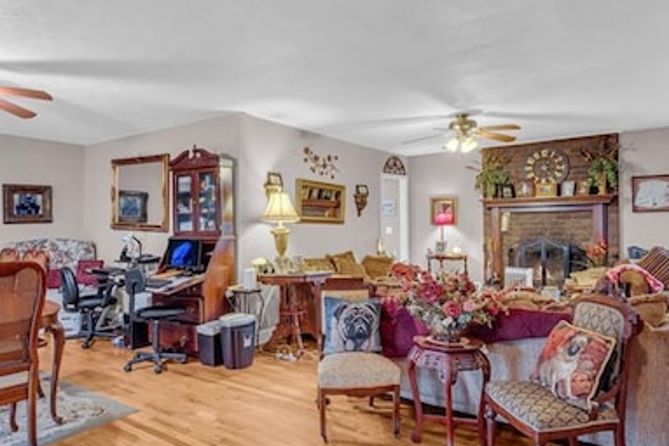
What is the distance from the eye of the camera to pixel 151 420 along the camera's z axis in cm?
335

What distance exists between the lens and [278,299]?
5.66m

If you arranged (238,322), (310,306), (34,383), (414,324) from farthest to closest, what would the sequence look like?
(310,306)
(238,322)
(414,324)
(34,383)

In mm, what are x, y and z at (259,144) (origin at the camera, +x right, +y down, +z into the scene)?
(-808, -832, 5557)

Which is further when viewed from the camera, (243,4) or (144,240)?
(144,240)

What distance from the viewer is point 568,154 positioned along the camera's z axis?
7267mm

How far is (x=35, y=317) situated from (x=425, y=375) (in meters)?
2.37

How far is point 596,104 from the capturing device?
5262 millimetres

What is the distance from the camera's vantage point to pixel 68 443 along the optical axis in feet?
9.88

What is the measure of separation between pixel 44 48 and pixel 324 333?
2.67 metres

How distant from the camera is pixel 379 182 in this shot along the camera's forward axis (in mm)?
7941

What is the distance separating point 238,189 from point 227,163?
0.93ft

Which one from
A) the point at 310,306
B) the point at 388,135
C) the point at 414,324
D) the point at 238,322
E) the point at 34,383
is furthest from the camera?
the point at 388,135

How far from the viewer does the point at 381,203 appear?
814 centimetres

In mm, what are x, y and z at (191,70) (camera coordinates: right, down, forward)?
(-1097, -1155, 3965)

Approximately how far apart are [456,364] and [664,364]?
1032 mm

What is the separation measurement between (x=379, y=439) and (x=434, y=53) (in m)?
2.58

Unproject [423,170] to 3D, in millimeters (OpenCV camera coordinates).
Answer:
(1413, -840, 8567)

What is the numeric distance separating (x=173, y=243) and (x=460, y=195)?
181 inches

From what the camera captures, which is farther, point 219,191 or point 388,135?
point 388,135

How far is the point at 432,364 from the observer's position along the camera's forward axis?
9.75 feet

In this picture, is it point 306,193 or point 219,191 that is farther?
point 306,193

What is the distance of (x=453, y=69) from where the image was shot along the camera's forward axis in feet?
13.4
